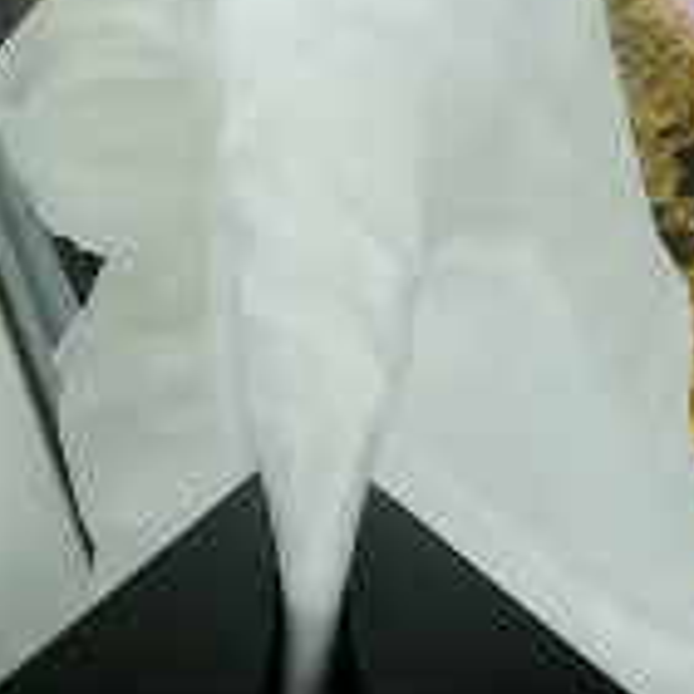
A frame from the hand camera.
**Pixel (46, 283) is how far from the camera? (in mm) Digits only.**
651

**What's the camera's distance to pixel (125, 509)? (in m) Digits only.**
0.551

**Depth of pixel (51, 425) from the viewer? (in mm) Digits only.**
597

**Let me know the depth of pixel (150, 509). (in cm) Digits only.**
54.9

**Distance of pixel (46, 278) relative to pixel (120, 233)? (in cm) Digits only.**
5.2

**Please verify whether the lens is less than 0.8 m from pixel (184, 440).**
Yes.

